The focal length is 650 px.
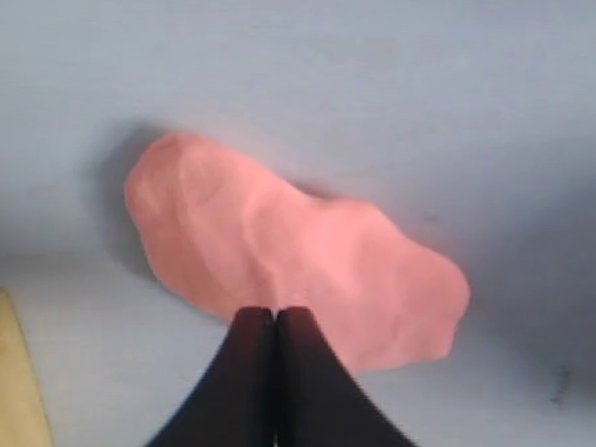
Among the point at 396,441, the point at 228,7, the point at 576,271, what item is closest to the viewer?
the point at 396,441

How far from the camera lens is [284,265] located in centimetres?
13.4

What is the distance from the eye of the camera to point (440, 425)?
0.546ft

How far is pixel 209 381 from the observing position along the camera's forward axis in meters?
0.091

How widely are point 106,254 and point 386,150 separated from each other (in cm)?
6.7

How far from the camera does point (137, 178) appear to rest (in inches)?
5.25

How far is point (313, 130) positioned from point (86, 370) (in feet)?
0.272

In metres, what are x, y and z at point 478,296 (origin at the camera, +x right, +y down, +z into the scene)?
(0.040, 0.016, 0.151)

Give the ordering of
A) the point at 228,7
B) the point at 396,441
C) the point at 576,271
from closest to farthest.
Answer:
the point at 396,441
the point at 228,7
the point at 576,271

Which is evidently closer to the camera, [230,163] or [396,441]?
[396,441]

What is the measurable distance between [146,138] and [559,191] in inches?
3.43

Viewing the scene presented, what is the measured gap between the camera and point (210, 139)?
0.131 meters

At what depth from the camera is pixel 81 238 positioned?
0.147 meters

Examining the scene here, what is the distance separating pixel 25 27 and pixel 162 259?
55mm

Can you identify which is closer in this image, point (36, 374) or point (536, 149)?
point (536, 149)

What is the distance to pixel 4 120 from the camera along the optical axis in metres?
0.135

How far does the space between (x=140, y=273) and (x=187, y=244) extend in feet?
0.069

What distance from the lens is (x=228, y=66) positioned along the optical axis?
12.9cm

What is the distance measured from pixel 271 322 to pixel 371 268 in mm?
35

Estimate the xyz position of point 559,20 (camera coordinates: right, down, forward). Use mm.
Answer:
(49, -39, 125)

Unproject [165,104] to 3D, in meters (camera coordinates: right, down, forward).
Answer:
(-0.027, -0.025, 0.133)

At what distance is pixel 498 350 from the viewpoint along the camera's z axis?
15.7 centimetres

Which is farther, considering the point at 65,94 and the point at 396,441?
the point at 65,94
